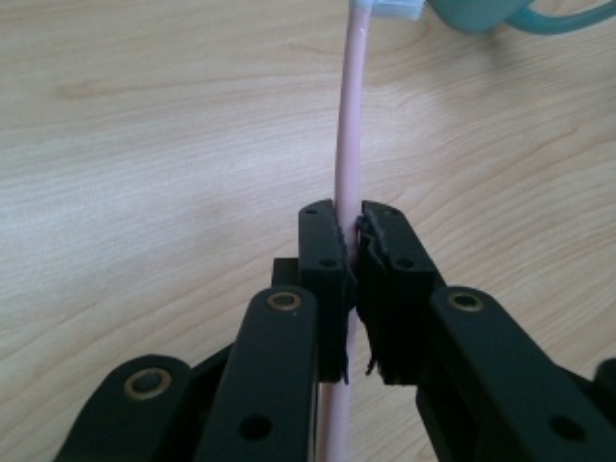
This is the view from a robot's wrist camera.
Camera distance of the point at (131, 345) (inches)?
It's 6.9 in away.
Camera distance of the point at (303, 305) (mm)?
72 mm.
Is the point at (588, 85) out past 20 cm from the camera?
yes
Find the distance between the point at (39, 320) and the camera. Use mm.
It's roughly 165 mm from the lens.
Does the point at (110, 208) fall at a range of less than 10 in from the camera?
yes
